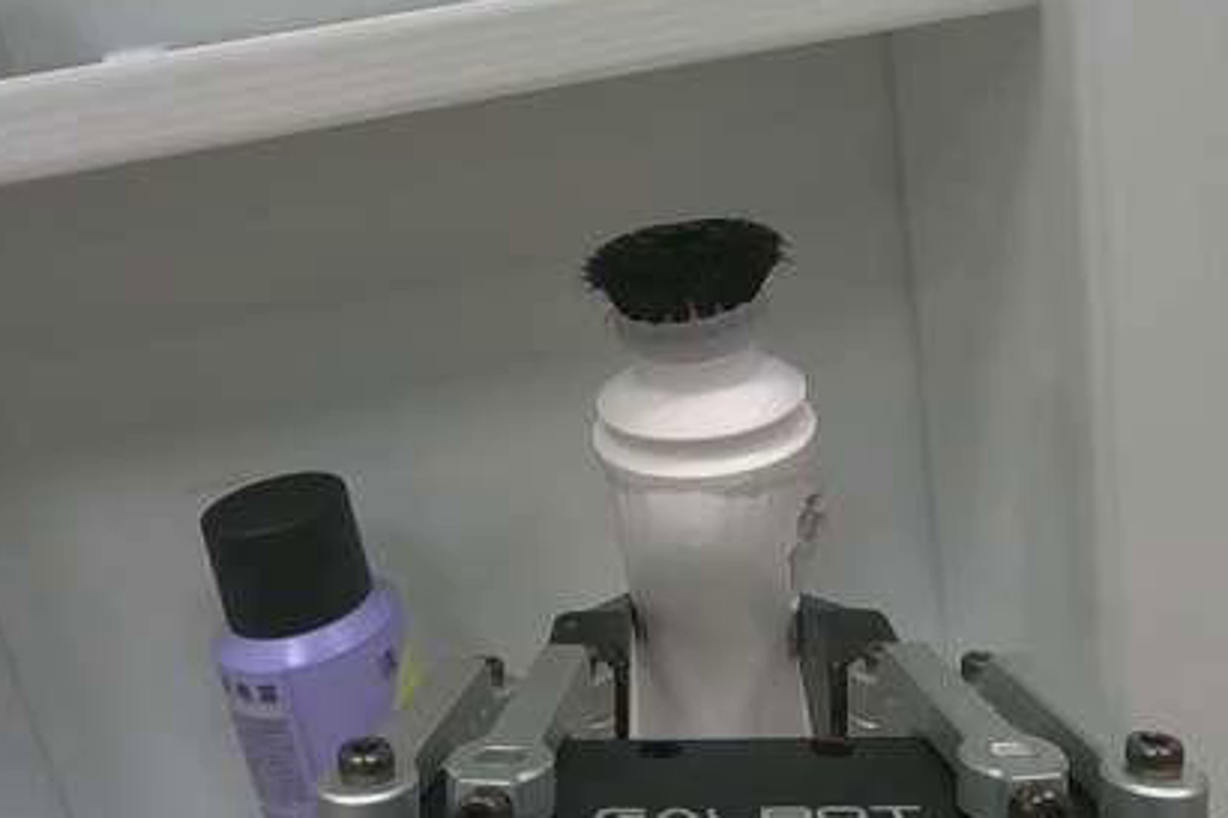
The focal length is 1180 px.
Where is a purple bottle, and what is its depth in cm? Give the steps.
Position in the image: (309, 648)
Edge pixels: (221, 683), (401, 625)
Apparent size = √((401 − 221)² + (683 − 625)²) = 189 px
Real size ≈ 4.0 cm
Depth = focal length × real size / apparent size = 1180 × 4.0 / 189 = 25.0 cm
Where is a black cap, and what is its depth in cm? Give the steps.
Position in the image: (283, 537)
Edge pixels: (265, 480), (308, 630)
Apparent size = √((308 − 265)² + (630 − 480)²) = 156 px
Real size ≈ 3.5 cm
Depth = focal length × real size / apparent size = 1180 × 3.5 / 156 = 26.5 cm
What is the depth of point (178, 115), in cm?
19.6
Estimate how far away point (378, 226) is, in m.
0.290
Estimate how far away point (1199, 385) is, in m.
0.227
